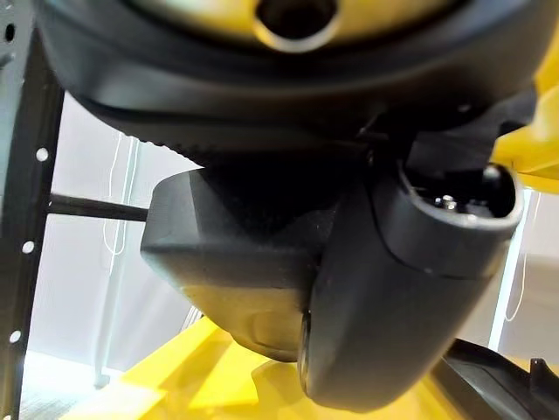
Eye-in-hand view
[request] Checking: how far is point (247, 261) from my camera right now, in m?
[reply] 0.077 meters
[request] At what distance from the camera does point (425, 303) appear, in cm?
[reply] 6.0 centimeters
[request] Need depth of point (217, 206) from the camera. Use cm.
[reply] 8.3 centimeters
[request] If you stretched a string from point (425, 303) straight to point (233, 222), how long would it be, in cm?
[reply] 5.5 centimeters
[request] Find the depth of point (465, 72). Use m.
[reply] 0.046 meters
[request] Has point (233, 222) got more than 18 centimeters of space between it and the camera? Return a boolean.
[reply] false
